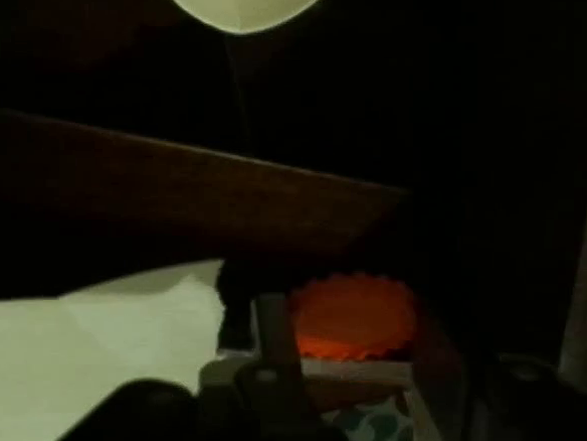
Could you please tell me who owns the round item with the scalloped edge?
I'm sorry, but I can't tell from the photo who owns it.
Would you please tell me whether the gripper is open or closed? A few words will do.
It appears to be open.
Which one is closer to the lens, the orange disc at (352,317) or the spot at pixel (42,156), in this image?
the orange disc at (352,317)
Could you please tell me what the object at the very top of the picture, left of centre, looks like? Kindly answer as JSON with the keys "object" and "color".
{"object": "rounded object, partly cut off by the top edge", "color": "pale cream"}
